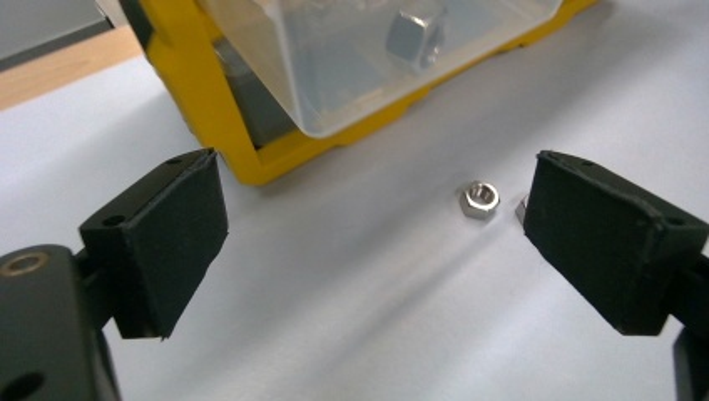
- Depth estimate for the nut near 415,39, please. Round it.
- Approx. 11 centimeters
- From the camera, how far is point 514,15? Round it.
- Approx. 13 centimeters
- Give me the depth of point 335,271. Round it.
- Approx. 21 centimeters
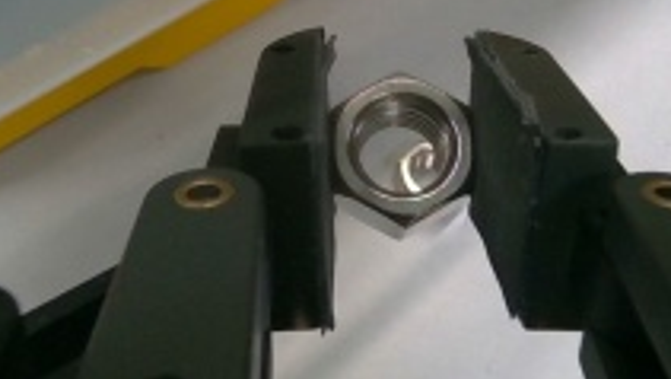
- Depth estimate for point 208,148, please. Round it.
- Approx. 23 centimeters
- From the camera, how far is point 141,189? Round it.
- Approx. 22 centimeters
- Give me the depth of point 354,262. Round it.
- Approx. 21 centimeters
